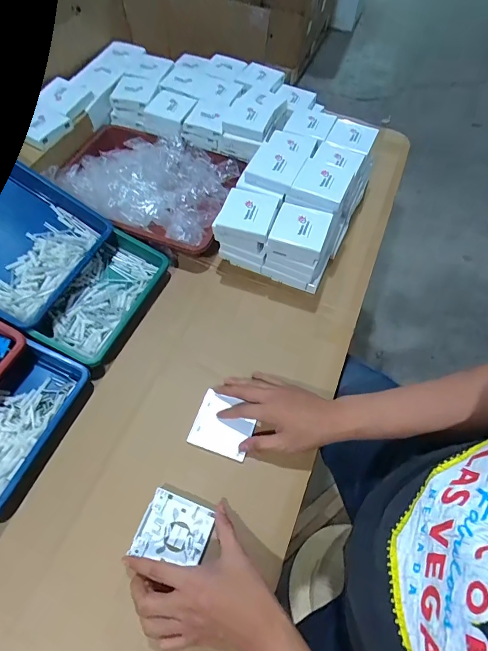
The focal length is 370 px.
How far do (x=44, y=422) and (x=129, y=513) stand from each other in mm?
183

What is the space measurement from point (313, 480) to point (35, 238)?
3.467 ft

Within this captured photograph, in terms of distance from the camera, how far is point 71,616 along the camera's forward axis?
45.8 centimetres

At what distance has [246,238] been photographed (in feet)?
1.966

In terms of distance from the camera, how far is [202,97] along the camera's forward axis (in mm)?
732

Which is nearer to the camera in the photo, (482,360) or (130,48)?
(130,48)

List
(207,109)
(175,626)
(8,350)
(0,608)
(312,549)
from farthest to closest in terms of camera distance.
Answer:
(312,549) > (207,109) > (8,350) > (0,608) > (175,626)

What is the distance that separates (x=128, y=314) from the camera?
0.625m

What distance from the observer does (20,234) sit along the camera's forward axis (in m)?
0.599

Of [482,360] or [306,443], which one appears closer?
[306,443]

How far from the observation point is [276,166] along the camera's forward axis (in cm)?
61.2

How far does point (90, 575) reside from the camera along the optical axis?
19.41 inches

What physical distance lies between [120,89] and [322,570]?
3.573 feet

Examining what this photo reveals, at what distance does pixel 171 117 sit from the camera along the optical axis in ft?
2.365

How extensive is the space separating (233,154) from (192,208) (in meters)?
0.139

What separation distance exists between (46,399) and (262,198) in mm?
449

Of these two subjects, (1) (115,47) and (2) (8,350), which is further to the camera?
(1) (115,47)

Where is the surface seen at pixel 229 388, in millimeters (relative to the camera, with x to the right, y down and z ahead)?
(-22, 94, 560)

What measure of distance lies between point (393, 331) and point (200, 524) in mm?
1295

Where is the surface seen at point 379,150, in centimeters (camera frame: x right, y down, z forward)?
(28.9, -37.2, 79.4)

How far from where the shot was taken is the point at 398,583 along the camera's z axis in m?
0.291

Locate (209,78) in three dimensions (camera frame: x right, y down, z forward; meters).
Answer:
(-0.071, -0.506, 0.764)

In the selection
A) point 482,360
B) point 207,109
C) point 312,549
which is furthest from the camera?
point 482,360
